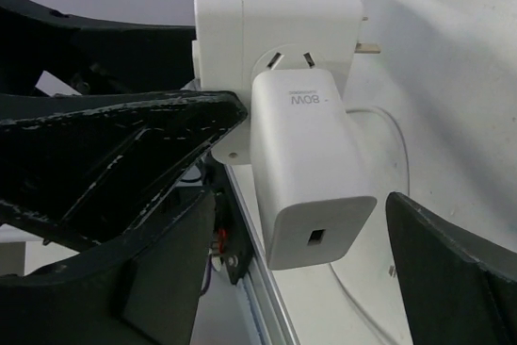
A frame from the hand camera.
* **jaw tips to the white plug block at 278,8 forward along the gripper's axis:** 36 millimetres
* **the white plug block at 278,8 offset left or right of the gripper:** left by 7 millimetres
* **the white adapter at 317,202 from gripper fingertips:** 45 millimetres
